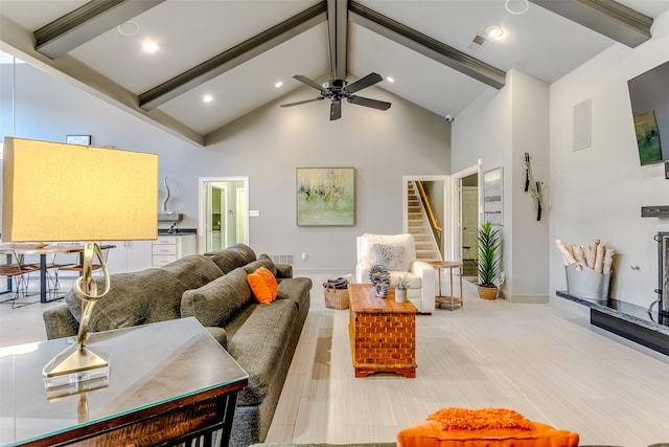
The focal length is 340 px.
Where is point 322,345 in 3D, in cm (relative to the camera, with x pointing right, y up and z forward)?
(-11, -115, 318)

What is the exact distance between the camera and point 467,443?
58cm

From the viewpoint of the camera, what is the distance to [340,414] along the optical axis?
2068mm

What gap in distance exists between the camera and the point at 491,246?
515cm

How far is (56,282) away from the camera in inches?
221

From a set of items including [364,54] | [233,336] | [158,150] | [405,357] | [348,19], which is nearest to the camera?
[233,336]

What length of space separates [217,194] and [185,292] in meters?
6.29

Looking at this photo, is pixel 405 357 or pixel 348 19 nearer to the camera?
pixel 405 357

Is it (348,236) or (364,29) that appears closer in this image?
(364,29)

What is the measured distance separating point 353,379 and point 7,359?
1.99 m

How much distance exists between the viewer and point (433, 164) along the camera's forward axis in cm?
717

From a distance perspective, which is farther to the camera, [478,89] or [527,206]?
[478,89]

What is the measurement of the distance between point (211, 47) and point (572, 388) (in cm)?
529

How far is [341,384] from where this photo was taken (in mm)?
2436

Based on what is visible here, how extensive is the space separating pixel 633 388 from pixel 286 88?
6776 mm

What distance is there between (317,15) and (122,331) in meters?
4.86

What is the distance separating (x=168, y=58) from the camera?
4312mm

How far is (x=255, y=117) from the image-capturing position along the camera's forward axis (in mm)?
7164

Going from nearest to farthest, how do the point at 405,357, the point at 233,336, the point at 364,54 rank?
the point at 233,336, the point at 405,357, the point at 364,54

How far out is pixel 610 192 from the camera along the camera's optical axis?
12.1 feet

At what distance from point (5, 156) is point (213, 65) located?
14.8ft

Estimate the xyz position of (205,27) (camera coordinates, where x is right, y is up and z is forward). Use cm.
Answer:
(-157, 237, 410)

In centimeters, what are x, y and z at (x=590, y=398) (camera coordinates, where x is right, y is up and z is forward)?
(170, -116, 225)
